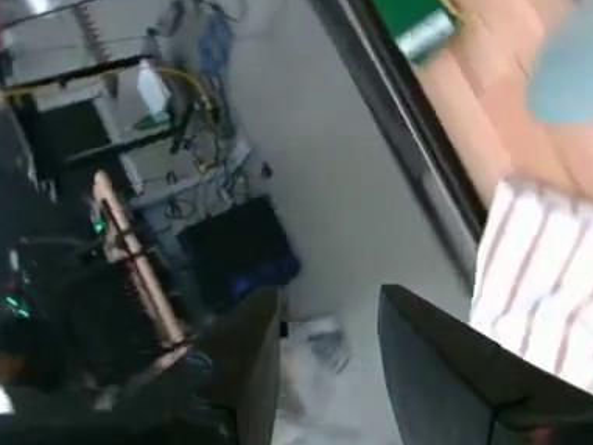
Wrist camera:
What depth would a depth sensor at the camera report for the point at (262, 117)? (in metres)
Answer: 2.42 m
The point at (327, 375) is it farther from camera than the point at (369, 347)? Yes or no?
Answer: yes
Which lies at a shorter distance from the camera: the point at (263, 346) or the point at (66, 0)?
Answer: the point at (263, 346)
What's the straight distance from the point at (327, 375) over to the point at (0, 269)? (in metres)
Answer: 1.84 m
